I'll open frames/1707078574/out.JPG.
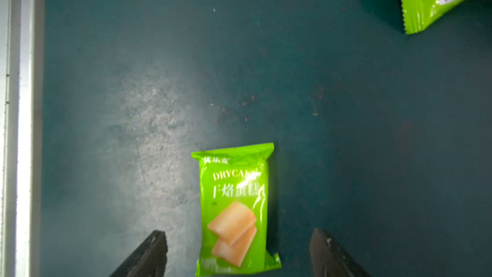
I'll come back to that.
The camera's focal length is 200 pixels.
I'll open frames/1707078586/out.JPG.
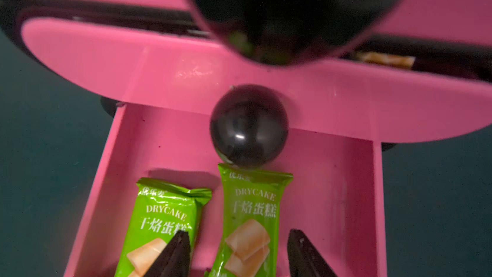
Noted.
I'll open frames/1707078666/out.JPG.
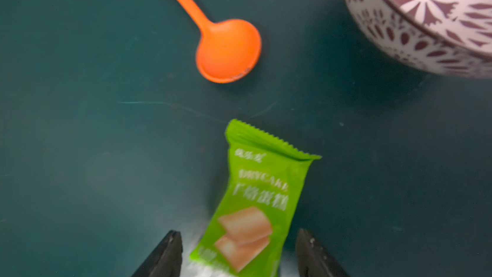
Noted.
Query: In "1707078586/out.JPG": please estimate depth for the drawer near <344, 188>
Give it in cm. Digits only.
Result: 15.2
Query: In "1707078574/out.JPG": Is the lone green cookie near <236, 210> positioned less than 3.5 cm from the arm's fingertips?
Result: yes
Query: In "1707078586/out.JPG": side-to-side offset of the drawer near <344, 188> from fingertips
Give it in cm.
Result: right by 8.5
